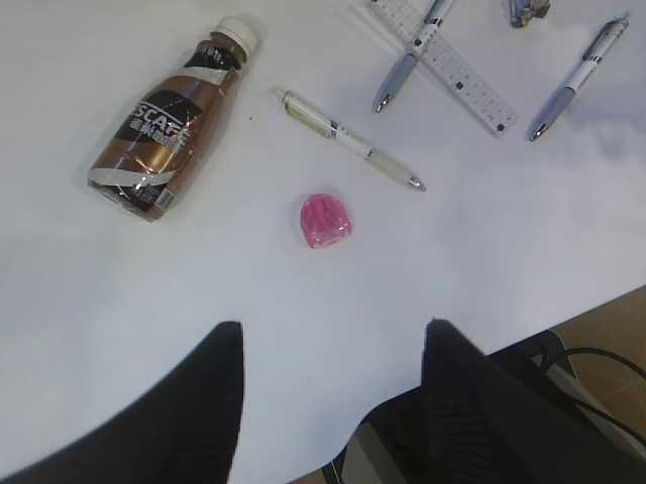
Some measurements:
What forward advance puts the fingertips level with the pink translucent pencil sharpener at (328, 218) in centimetres? A rough figure will do. Don't use digits. Answer: Twenty-six centimetres
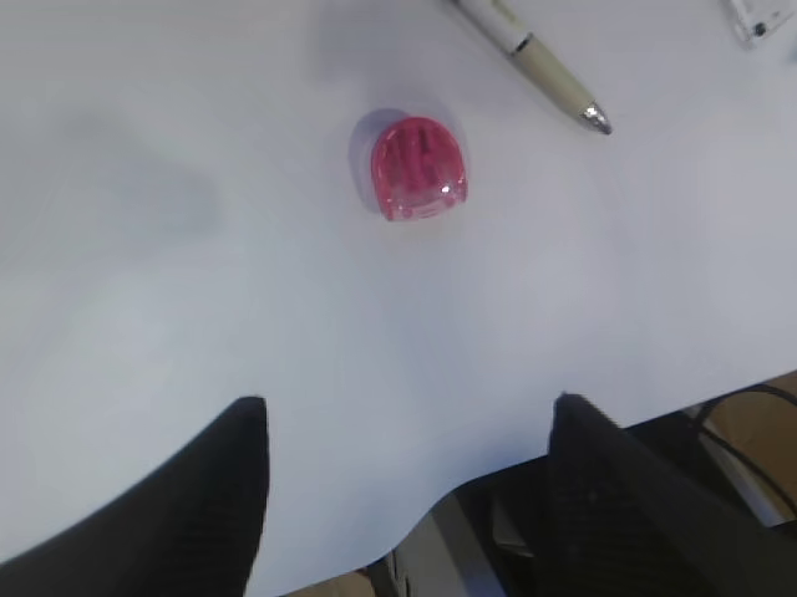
What forward advance puts the fingertips level with the sharpener at (419, 167) in centimetres? A rough figure will do. Don't use digits. Answer: Fourteen centimetres
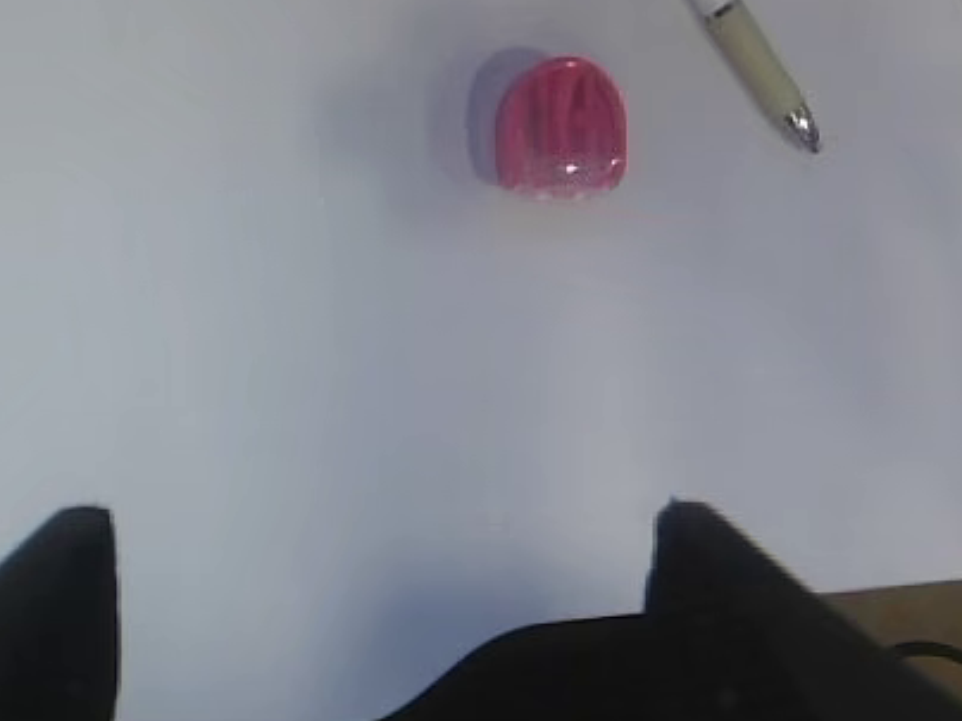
What forward advance puts the fingertips level with the pink sharpener at (558, 127) in centimetres? A rough figure will do. Don't use digits. Answer: Twenty-four centimetres
